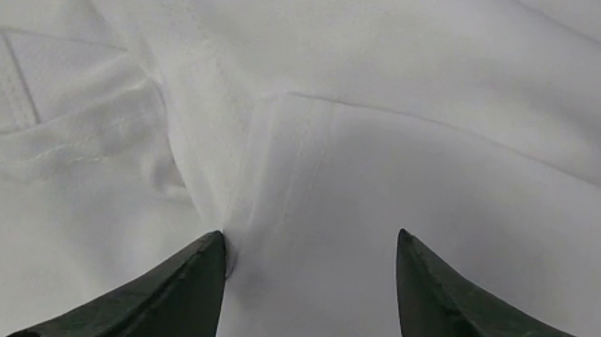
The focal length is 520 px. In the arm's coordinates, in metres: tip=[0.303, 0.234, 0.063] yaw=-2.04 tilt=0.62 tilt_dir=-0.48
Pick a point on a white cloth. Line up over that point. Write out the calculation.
White cloth: at (373, 64)
Going straight down, the gripper lands at: (309, 226)
Offset right in the picture ≈ 0.019 m
Offset up in the picture ≈ 0.050 m
Picture right, in the arm's axes = (cos(yaw), sin(yaw)) = (cos(-2.04), sin(-2.04)) = (-0.452, -0.892)
Picture up, in the arm's axes = (-sin(yaw), cos(yaw)) = (0.892, -0.452)
Move = offset right * picture right + offset up * picture up = 0.019 * (-0.452, -0.892) + 0.050 * (0.892, -0.452) = (0.036, -0.040) m
New position = tip + move = (0.303, 0.234) + (0.036, -0.040) = (0.339, 0.194) m
Distance to move = sqrt(0.036^2 + (-0.040)^2) = 0.054 m
Lined up before moving (within 0.02 m)? 0.054 >= 0.02, so no
